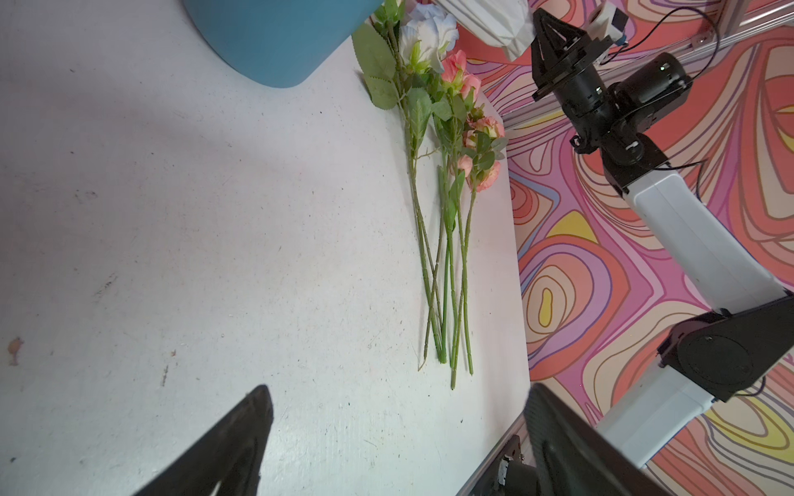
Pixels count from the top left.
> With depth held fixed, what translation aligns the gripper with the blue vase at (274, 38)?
0.082 meters to the left / 0.119 meters up
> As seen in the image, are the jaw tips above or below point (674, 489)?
above
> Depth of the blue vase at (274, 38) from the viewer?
around 0.183 meters
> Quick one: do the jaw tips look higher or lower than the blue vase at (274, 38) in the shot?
lower
